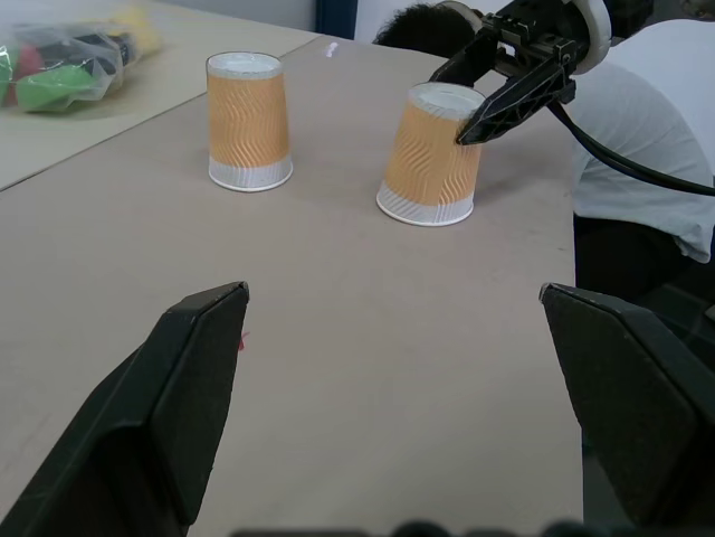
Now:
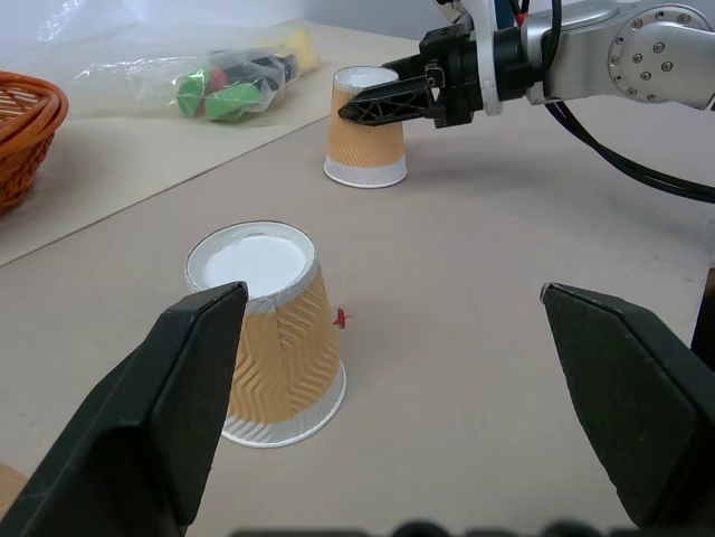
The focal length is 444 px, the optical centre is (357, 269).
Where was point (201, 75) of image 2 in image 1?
[5, 54]
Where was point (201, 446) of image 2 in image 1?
on the gripper
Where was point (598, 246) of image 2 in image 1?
[483, 226]
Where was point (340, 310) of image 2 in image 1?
hidden
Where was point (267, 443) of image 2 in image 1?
hidden
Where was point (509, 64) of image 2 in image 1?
moved
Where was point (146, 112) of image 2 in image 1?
out of view
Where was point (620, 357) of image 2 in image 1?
on the gripper
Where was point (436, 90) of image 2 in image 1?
moved
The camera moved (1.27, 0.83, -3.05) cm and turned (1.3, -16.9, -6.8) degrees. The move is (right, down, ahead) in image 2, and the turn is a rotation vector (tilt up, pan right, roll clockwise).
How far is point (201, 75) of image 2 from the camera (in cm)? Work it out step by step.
In image 1: (5, 54)
Lens distortion: small
With the camera's turn undone = (5, 54) rotated by (-1.3, 16.9, 6.8) degrees = (205, 71)
Shift in x = 205 − 201 = 4 px, too small to triangulate
Depth ≈ 47.8 cm
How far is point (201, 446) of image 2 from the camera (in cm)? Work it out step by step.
In image 1: it moves with the camera, so can't triangulate
Depth ≈ 7.3 cm
